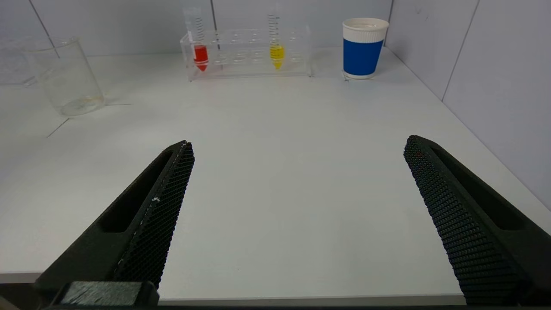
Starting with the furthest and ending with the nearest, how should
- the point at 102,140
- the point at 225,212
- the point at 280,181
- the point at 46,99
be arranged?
the point at 46,99 > the point at 102,140 > the point at 280,181 > the point at 225,212

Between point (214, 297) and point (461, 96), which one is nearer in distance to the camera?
point (214, 297)

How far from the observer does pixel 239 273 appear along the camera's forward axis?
0.228 meters

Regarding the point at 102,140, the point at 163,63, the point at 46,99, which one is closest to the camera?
the point at 102,140

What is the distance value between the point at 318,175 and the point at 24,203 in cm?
32.0

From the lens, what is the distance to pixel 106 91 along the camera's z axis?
518mm

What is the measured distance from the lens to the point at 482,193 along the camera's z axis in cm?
8.8

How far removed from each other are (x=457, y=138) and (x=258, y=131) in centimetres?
26.4

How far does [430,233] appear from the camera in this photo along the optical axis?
25.2cm

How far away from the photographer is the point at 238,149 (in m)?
0.363

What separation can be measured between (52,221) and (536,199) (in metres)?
0.485

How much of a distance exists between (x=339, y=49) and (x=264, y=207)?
511mm

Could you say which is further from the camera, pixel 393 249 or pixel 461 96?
pixel 461 96

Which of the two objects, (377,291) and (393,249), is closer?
(377,291)

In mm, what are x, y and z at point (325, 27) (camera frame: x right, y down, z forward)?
(111, -304, 647)

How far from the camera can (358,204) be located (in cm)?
28.3

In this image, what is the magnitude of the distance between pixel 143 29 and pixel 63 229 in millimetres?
541

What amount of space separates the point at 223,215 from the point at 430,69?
1.390ft

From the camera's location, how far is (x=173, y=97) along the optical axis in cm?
48.8

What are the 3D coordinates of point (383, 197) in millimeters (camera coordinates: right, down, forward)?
(109, 40, 289)

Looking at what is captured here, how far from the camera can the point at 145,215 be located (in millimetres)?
83

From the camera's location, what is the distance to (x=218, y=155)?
35.4 centimetres

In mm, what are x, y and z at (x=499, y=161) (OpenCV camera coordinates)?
(260, 3, 327)
